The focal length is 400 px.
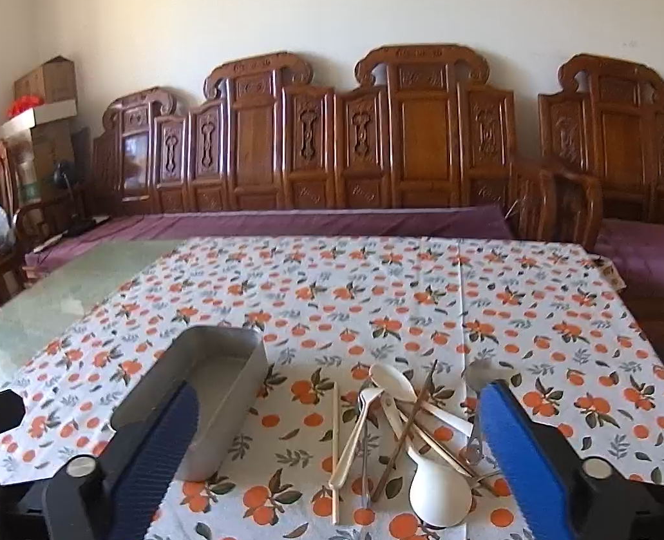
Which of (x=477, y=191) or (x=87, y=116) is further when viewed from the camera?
(x=87, y=116)

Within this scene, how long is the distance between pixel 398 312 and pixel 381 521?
357 millimetres

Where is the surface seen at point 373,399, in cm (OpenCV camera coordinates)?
(4.7, 14.4, 42.6)

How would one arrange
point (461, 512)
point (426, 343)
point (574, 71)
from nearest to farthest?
1. point (461, 512)
2. point (426, 343)
3. point (574, 71)

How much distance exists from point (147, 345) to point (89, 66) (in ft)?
6.880

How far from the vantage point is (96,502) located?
62 mm

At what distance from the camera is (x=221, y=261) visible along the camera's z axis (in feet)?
2.832

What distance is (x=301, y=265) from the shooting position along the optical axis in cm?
80.7

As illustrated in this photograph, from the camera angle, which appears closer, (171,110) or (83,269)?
(83,269)

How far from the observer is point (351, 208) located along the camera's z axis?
1.558m

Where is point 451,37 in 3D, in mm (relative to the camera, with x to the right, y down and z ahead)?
(465, -919, 1318)

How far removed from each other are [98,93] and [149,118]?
1.606 ft

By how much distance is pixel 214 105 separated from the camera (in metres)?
1.642

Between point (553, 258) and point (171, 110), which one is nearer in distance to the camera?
point (553, 258)

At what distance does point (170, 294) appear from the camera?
73.7 centimetres

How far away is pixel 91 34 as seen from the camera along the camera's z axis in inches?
66.28

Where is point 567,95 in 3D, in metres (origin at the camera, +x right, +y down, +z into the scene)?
(0.896, -0.679, 1.222)

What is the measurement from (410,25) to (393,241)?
3.389ft

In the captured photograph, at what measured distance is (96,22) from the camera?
5.404 feet

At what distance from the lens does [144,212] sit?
1861mm

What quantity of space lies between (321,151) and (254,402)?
1.267 meters

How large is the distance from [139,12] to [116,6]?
0.678ft

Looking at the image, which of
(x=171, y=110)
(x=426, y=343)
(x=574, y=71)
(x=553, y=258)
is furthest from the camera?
(x=171, y=110)
